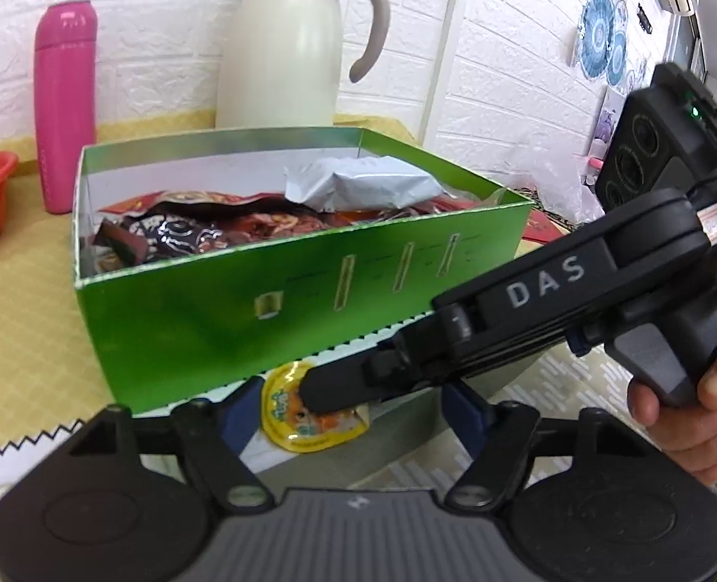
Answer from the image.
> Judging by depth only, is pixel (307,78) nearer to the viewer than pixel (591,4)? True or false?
true
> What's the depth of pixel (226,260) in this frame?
It's 0.127 meters away.
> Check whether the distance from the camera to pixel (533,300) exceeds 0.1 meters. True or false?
false
